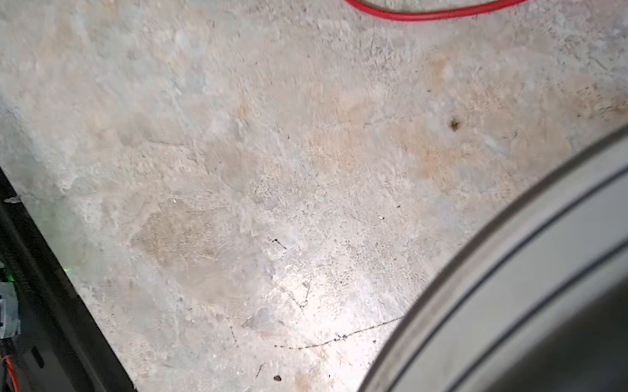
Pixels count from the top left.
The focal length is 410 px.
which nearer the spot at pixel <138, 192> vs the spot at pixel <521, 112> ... The spot at pixel <521, 112>.
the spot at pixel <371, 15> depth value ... 21 centimeters.
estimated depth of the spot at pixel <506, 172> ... 18 centimeters.
